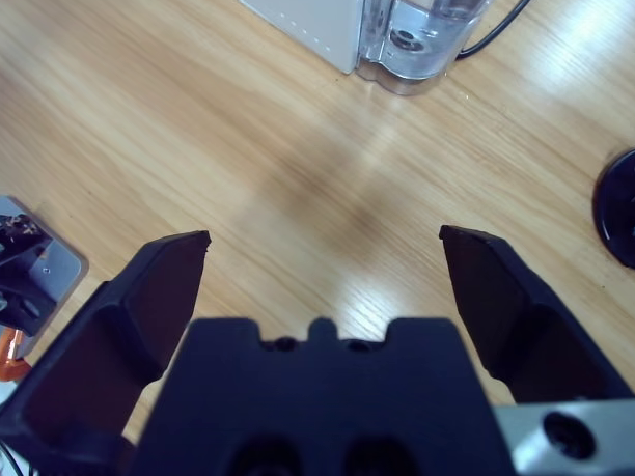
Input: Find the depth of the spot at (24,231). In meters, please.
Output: Around 0.251 meters.
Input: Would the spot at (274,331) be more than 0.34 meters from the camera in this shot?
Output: No.
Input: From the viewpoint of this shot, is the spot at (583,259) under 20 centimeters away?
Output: No.
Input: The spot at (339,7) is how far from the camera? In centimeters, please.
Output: Around 21.0 centimeters.
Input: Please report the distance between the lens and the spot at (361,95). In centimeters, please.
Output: Around 27.6 centimeters.
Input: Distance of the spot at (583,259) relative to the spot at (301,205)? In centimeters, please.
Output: Around 24.5 centimeters.
